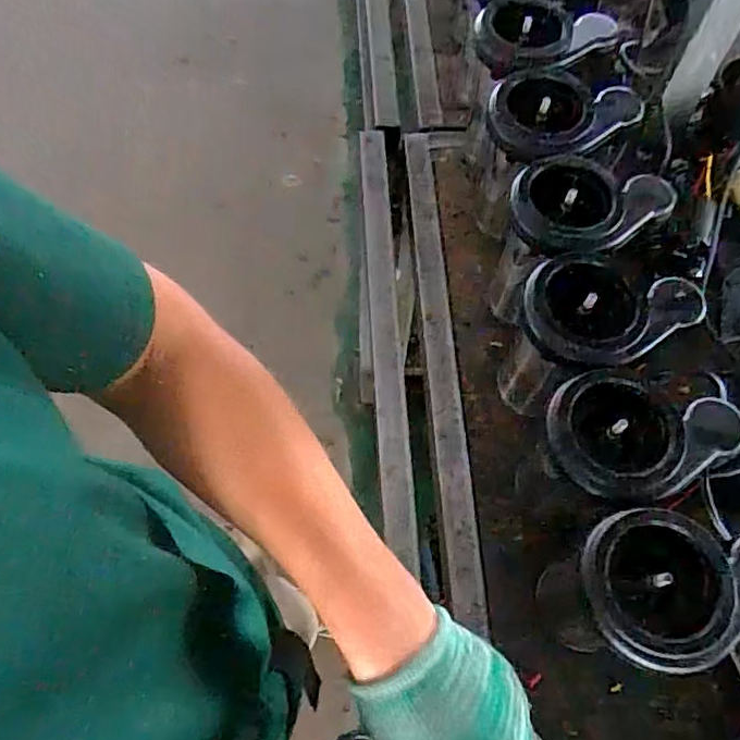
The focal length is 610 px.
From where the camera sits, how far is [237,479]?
351 millimetres

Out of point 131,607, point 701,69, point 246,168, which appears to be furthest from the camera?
point 246,168

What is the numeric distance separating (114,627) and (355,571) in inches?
5.06

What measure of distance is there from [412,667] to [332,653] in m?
0.990

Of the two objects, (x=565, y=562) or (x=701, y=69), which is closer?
(x=565, y=562)

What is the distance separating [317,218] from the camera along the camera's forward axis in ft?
6.070

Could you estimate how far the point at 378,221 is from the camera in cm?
92.1

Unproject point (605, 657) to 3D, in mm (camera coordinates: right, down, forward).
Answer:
(233, 285, 579)

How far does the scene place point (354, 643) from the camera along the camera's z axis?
1.103 feet

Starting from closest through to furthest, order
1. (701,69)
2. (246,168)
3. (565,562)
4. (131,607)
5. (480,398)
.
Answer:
(131,607) < (565,562) < (480,398) < (701,69) < (246,168)

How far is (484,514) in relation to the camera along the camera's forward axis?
0.661m

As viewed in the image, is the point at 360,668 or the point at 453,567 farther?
the point at 453,567

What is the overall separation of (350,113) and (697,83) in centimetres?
136.1

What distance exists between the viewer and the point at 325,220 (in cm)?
183.9

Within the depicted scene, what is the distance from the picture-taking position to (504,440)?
26.83 inches

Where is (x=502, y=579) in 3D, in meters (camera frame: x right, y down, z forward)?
(0.141, 0.223, 0.629)

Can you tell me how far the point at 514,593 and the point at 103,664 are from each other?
1.508ft

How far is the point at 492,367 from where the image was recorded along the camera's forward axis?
0.752 metres

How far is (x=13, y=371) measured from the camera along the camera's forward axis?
26.1 cm

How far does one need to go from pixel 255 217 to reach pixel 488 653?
5.702 ft

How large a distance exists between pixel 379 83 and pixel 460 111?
0.149m

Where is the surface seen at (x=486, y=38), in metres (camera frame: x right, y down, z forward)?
(0.144, -0.403, 0.778)

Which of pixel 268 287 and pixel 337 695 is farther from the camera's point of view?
pixel 268 287
